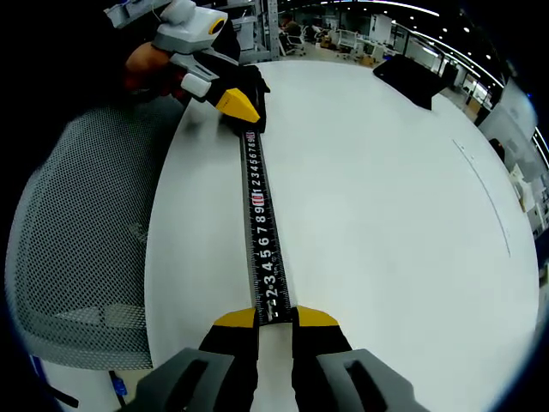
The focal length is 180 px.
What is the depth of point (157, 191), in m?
0.179
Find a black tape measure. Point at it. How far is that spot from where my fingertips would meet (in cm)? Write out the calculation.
Where the fingertips would meet: at (281, 300), depth ≈ 12.5 cm
Black tape measure: at (273, 308), depth ≈ 10.8 cm
Ahead = object depth − fingertip depth = 10.8 − 12.5 = -1.7 cm
Right of the fingertips ≈ -0.6 cm
Down from the fingertips ≈ -0.2 cm
Total distance = √(ahead² + right² + down²) = √((-1.7)² + (-0.6)² + (-0.2)²) = 1.8 cm
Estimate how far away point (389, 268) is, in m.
0.133
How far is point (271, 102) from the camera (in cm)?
25.7
